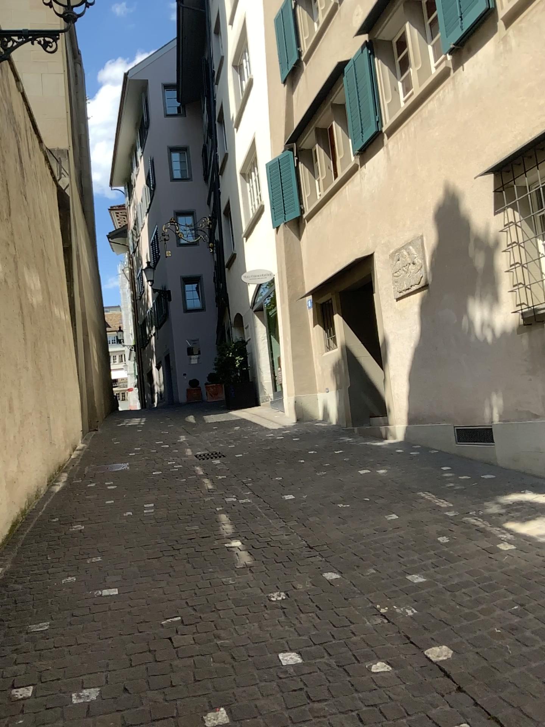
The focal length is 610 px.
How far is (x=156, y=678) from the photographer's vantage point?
8.57 ft

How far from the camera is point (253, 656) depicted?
2758 millimetres

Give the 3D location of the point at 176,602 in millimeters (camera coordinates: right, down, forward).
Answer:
(-541, 1334, 3361)

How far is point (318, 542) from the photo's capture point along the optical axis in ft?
13.9

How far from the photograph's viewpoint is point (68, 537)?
456 centimetres

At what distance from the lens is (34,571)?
392 centimetres

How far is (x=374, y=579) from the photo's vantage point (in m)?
3.55

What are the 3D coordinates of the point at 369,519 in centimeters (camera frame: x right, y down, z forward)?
(73, 121, 464)

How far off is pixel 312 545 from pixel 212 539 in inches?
28.9

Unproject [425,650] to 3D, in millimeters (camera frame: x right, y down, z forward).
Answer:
(687, 1304, 2736)

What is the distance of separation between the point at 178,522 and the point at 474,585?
2.37m

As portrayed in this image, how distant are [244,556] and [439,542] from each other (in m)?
1.31

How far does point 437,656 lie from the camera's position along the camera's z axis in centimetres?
269

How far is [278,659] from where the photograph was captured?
2.72m

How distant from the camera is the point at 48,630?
3.10 m
